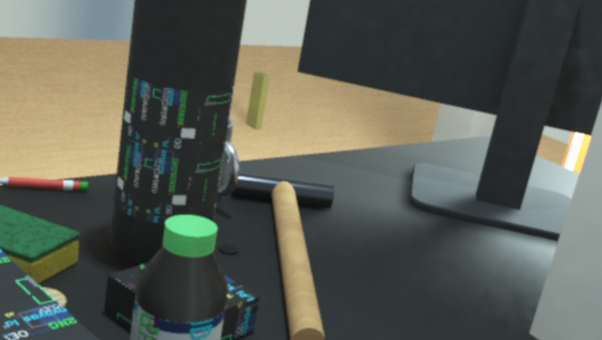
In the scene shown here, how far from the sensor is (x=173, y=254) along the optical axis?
44.7 centimetres

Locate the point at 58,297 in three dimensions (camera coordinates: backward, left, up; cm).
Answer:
(-52.6, 16.2, -8.5)

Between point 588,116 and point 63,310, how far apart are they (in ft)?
2.277

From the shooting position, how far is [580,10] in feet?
2.887

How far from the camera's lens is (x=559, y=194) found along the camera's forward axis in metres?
1.026

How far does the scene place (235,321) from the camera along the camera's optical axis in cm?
56.6

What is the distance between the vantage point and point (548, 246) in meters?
0.862

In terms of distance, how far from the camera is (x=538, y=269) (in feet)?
2.611

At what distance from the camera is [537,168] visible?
1.167 meters

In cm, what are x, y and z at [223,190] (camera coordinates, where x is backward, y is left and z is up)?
(-77.7, 7.7, -2.0)

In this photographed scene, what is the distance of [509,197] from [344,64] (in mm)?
261

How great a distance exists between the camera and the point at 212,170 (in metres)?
0.655
